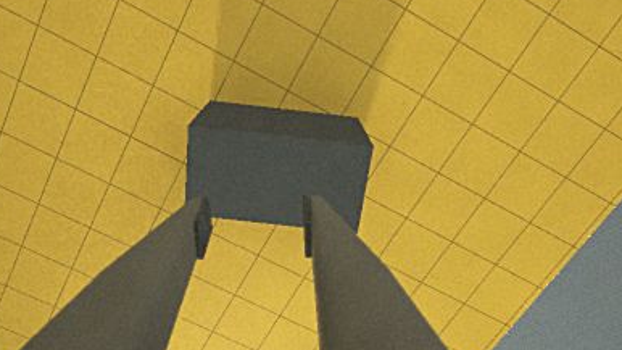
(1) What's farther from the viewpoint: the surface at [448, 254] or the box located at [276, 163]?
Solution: That's the surface at [448, 254].
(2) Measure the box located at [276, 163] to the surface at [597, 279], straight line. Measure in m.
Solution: Around 1.144 m.
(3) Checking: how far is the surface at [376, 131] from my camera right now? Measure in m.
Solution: 0.302 m or so.
